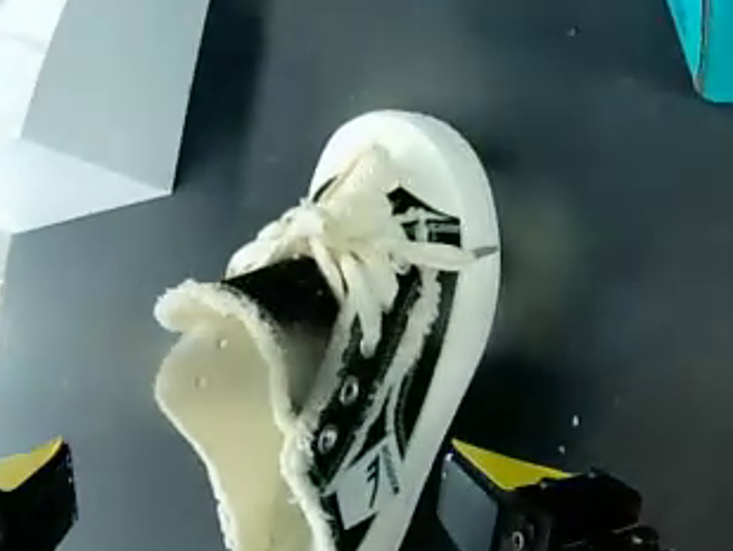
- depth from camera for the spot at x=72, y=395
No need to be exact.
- About 42 cm.
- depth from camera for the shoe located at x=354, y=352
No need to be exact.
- About 18 cm.
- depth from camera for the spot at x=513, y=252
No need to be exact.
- About 24 cm.
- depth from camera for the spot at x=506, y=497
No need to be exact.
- About 9 cm.
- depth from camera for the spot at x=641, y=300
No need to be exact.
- About 20 cm.
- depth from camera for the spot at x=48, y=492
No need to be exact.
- About 8 cm.
